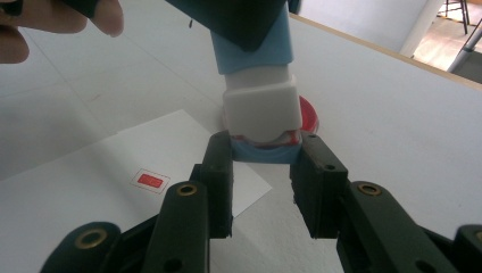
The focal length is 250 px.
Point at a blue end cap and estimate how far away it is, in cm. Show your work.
Location: (282, 155)
Edges: (233, 150), (298, 153)
Apparent size = sqrt((298 - 233)^2 + (153 - 150)^2) = 65 px
Actual size ≈ 2.3 cm
Depth = focal length * actual size / apparent size = 250 * 2.3 / 65 = 8.8 cm
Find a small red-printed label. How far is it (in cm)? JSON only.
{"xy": [146, 179], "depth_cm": 15.8}
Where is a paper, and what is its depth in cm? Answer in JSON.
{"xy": [89, 187], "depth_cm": 14.8}
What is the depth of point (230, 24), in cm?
6.9
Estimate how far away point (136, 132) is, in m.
0.19
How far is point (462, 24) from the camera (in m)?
3.10
